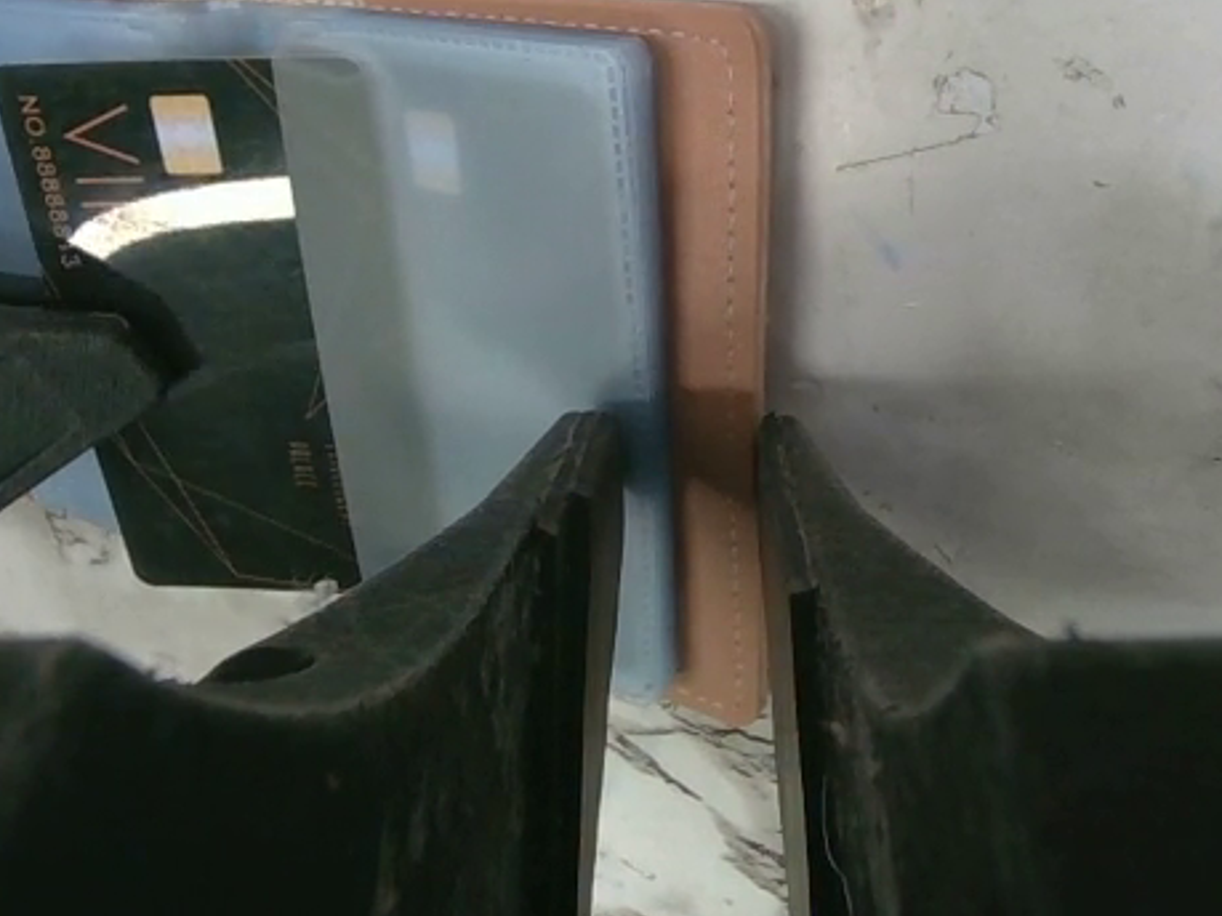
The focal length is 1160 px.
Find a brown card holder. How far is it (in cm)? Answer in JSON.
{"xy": [709, 43], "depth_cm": 13.3}
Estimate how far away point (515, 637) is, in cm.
8.0
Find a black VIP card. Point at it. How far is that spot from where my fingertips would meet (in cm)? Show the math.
Where the fingertips would meet: pixel (687, 438), depth ≈ 14.9 cm
Black VIP card: pixel (145, 139), depth ≈ 16.1 cm
Forward = object depth - fingertip depth = 16.1 - 14.9 = 1.2 cm
Right of the fingertips ≈ -7.6 cm
Down from the fingertips ≈ -4.0 cm
Distance = √(forward² + right² + down²) = √(1.2² + (-7.6)² + (-4.0)²) = 8.7 cm
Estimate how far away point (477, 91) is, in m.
0.14
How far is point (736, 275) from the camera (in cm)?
14.1
